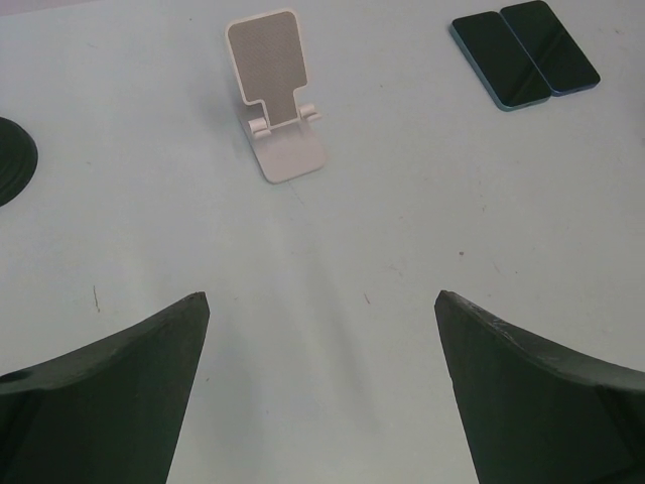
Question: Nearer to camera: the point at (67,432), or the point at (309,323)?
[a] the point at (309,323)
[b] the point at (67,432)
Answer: [b] the point at (67,432)

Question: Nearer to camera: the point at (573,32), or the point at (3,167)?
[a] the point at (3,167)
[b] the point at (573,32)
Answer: [a] the point at (3,167)

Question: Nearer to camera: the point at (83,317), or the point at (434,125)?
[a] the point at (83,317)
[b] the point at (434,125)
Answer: [a] the point at (83,317)

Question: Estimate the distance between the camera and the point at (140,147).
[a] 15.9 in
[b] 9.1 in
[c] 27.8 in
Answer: [a] 15.9 in

